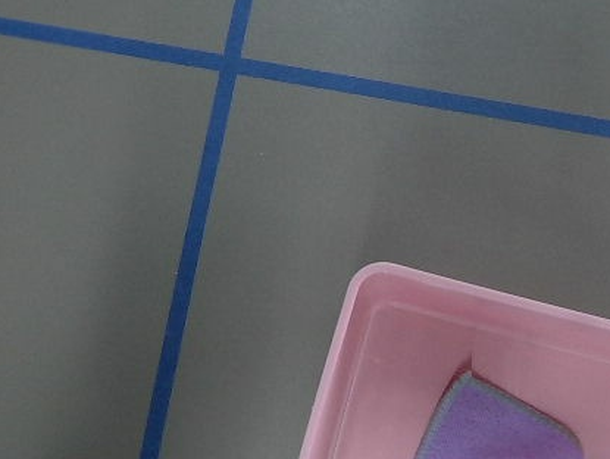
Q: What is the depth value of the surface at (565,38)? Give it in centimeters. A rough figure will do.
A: Its depth is about 39 cm.
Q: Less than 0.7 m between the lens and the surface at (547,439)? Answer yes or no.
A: Yes
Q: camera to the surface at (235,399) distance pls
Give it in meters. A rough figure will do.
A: It's 0.38 m away.
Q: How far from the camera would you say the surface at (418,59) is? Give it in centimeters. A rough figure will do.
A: The surface at (418,59) sits about 40 cm away.
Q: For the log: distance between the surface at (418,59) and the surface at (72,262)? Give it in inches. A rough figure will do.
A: The distance is about 9 in.
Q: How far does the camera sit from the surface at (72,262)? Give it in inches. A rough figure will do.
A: It's about 16 in away.
